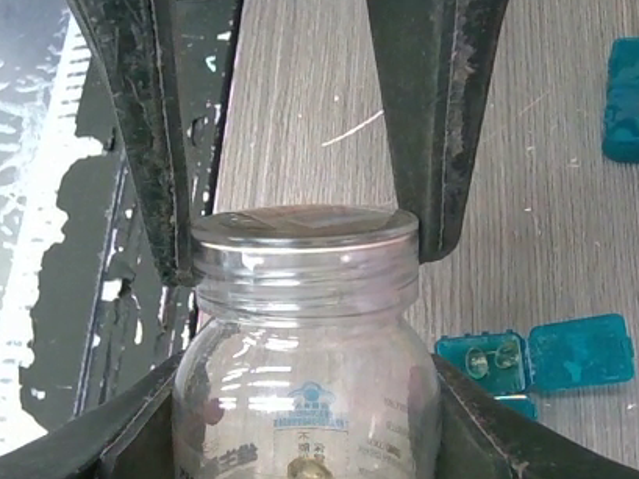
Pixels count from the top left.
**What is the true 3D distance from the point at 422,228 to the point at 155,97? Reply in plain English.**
The point at 422,228 and the point at 155,97 sit about 48mm from each other.

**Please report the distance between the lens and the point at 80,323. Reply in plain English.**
In this image, the depth of the point at 80,323 is roughly 348mm.

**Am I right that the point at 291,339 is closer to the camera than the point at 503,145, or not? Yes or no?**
Yes

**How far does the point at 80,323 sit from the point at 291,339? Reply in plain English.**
The distance from the point at 291,339 to the point at 80,323 is 288mm.

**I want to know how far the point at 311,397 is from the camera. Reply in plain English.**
From the lens, the point at 311,397 is about 93mm away.

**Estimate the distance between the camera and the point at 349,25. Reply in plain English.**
The photo places the point at 349,25 at a depth of 382mm.

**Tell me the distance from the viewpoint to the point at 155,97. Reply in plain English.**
The depth of the point at 155,97 is 88mm.

